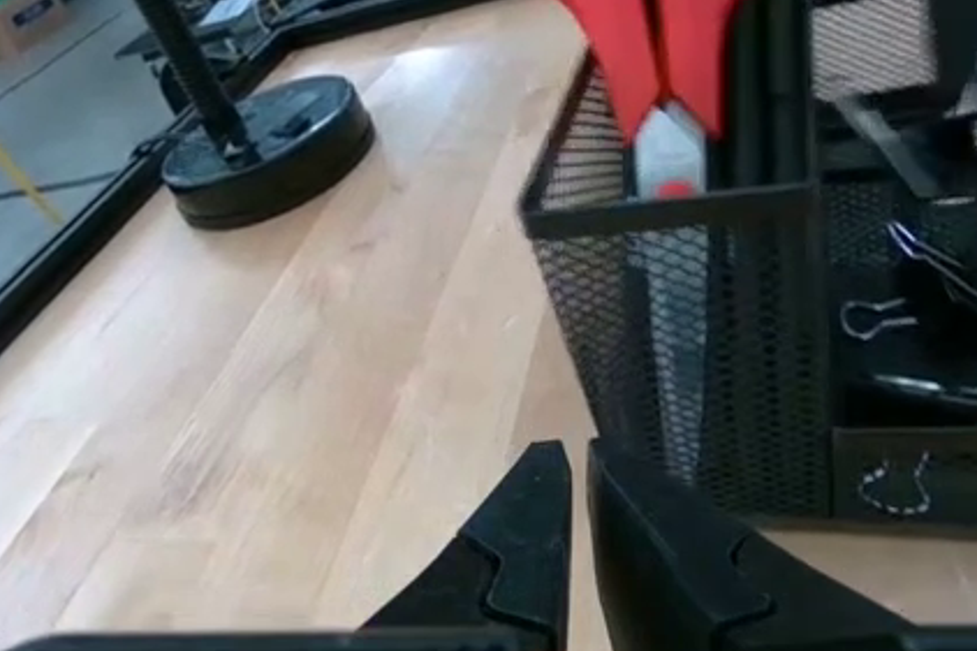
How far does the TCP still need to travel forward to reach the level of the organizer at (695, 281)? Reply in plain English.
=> Depth-wise, along the approach, the organizer at (695, 281) lies in front of the fingers by 1.8in.
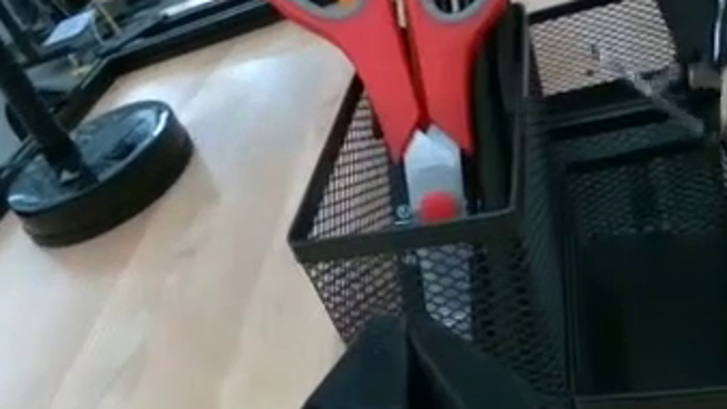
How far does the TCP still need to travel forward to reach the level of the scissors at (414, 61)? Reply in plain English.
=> Depth-wise, along the approach, the scissors at (414, 61) lies in front of the fingers by 4.7in.
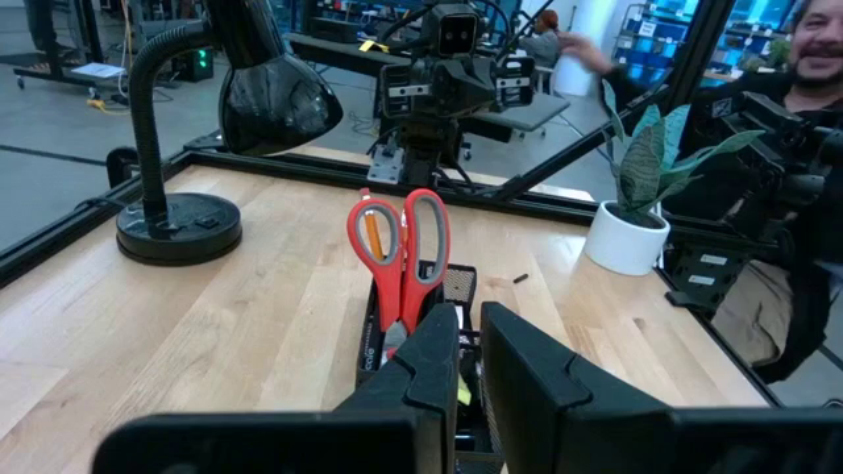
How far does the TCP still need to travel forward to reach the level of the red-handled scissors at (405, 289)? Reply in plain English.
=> Depth-wise, along the approach, the red-handled scissors at (405, 289) lies in front of the fingers by 6.8in.
